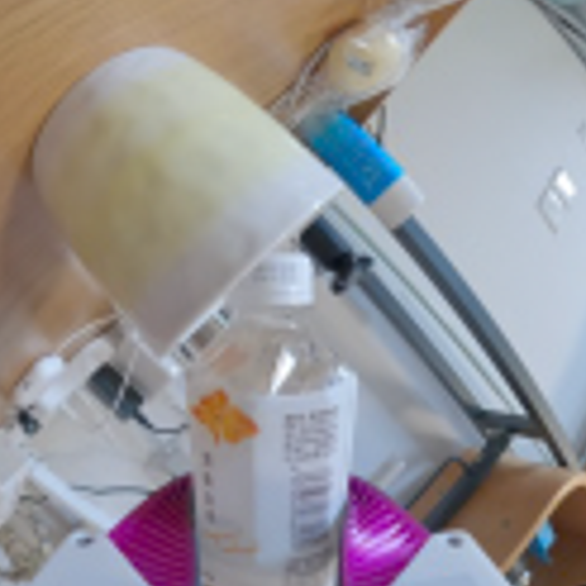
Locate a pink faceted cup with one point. pink faceted cup not found
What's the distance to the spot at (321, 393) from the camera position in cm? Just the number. 9.9
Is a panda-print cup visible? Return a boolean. false
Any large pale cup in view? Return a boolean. true
